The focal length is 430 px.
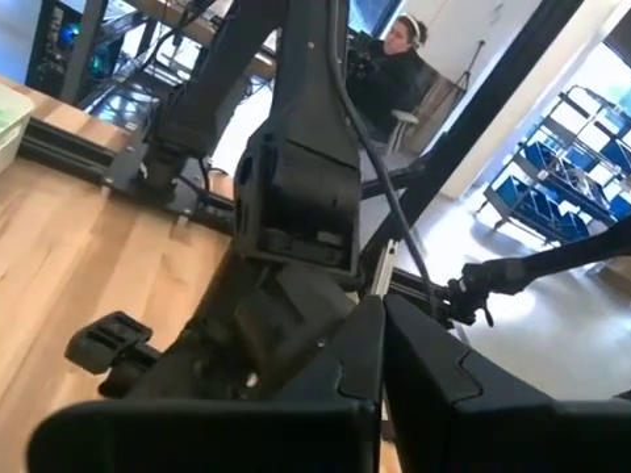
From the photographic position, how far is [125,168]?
2.064 feet

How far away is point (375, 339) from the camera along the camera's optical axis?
0.265ft

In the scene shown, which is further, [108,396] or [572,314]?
[572,314]

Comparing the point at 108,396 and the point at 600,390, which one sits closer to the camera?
the point at 108,396

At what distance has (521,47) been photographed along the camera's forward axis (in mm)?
544

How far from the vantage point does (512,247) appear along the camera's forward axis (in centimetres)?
446.6

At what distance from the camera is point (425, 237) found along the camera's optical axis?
347.9 centimetres

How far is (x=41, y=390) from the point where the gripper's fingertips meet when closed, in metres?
0.375

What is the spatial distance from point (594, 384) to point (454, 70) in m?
3.070

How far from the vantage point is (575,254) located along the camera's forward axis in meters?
0.688

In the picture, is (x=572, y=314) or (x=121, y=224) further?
(x=572, y=314)

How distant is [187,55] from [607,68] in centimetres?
416.1

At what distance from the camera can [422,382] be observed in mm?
70

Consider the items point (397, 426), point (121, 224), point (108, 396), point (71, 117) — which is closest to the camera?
point (397, 426)

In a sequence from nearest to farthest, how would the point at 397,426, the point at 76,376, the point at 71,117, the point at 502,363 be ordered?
the point at 397,426
the point at 76,376
the point at 71,117
the point at 502,363

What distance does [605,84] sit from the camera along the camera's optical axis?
4256 millimetres

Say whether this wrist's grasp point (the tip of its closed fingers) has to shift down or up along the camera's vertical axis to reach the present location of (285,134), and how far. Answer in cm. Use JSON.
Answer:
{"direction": "up", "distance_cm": 8.0}

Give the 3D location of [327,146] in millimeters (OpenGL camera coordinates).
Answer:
(8, 56, -267)

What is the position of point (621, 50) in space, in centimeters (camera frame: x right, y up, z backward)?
(320.8, 195.6, -420.4)

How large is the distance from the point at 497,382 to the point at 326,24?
287 millimetres

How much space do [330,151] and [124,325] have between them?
0.206 meters

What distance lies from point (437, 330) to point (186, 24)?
1831 millimetres

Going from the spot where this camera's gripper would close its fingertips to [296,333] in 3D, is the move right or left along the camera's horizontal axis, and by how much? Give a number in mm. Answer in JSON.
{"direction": "left", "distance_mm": 28}

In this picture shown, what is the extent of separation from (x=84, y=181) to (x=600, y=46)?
5.139m

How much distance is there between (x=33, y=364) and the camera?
38.3 cm

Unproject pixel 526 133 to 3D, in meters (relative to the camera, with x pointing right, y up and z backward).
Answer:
(2.282, 1.116, -4.429)

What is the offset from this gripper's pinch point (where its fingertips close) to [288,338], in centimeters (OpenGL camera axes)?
(-3.1, -2.9, -9.9)
